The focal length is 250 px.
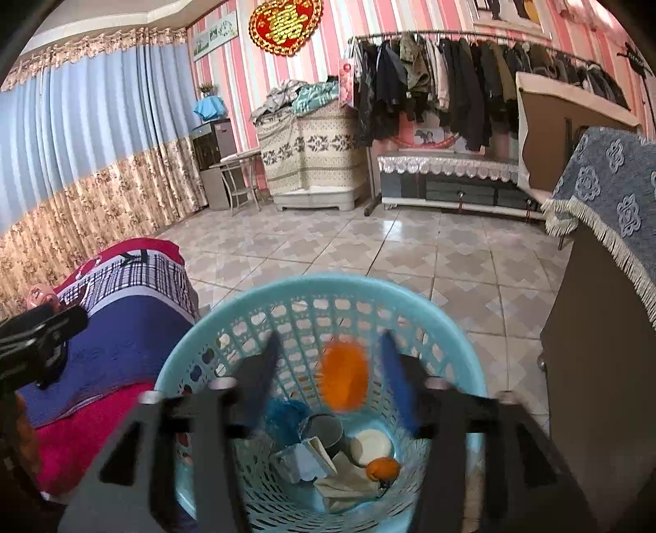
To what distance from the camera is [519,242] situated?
1195 mm

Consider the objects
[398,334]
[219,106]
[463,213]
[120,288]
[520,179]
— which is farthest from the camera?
[219,106]

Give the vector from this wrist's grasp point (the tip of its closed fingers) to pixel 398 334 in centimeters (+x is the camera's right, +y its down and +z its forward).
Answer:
(6.7, 2.8, 10.8)

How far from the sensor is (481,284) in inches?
37.64

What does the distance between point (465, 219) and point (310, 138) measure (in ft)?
4.11

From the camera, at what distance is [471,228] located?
1.41 meters

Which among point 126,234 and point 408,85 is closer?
point 408,85

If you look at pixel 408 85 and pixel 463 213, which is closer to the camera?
pixel 408 85

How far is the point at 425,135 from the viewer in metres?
1.72

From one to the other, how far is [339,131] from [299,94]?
46.4cm

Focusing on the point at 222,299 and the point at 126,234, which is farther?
the point at 126,234

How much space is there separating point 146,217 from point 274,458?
2799mm

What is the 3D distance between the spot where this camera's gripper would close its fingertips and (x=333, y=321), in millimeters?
150

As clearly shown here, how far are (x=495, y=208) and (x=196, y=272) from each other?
6.698 feet

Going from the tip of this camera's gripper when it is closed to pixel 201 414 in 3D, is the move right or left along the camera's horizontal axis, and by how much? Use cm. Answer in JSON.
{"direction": "left", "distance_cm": 3.8}

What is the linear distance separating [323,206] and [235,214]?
3.210 ft

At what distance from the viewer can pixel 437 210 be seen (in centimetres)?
170.8

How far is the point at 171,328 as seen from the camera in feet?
0.90

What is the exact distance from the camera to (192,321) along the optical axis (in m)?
0.37

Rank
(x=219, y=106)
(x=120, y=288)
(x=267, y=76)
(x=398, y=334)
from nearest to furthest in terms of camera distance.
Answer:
(x=398, y=334), (x=120, y=288), (x=267, y=76), (x=219, y=106)

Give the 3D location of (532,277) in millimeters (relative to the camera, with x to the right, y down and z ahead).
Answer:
(973, 39, 920)

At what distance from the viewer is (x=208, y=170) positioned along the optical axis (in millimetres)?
2452

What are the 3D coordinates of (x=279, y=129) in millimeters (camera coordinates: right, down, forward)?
(-388, -1078, 1717)

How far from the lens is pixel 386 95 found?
4.131ft

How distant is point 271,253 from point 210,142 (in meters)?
1.79

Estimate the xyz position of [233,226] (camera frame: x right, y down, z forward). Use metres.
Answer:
(-0.821, -0.372, 2.054)

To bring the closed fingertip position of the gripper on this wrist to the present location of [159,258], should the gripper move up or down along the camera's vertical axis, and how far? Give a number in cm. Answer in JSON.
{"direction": "up", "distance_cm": 5.7}
